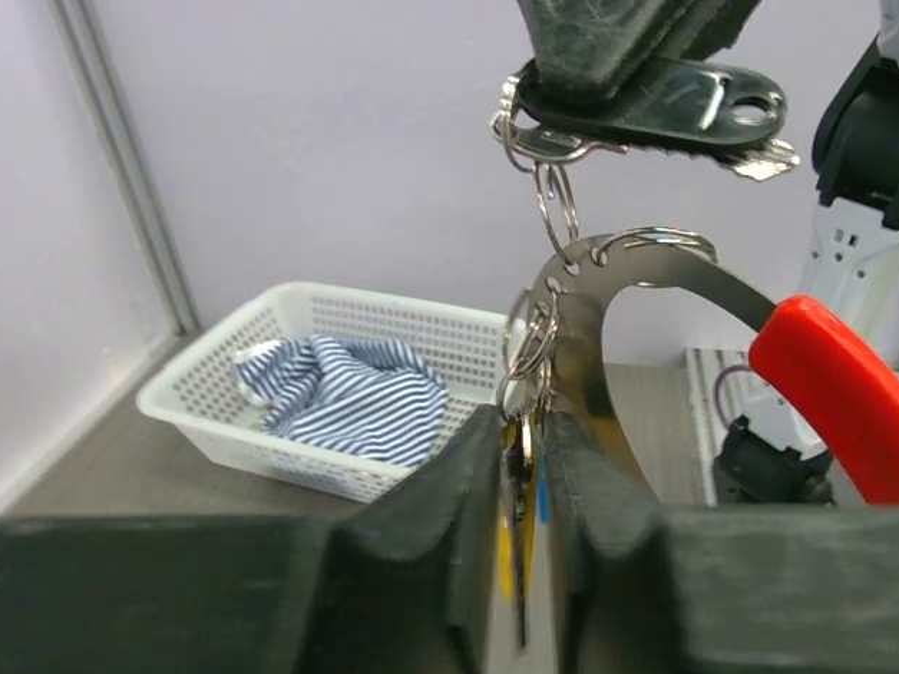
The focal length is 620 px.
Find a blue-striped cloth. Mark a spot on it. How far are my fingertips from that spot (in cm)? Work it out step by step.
Where the fingertips would meet: at (519, 422), depth ≈ 14.9 cm
Blue-striped cloth: at (350, 393), depth ≈ 68.5 cm
Forward = object depth - fingertip depth = 68.5 - 14.9 = 53.6 cm
Right of the fingertips ≈ -19.6 cm
Down from the fingertips ≈ 3.2 cm
Straight-line distance = √(forward² + right² + down²) = √(53.6² + (-19.6)² + 3.2²) = 57.2 cm
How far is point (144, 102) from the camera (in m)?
0.741
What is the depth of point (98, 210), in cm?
75.5
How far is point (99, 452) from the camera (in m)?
0.685
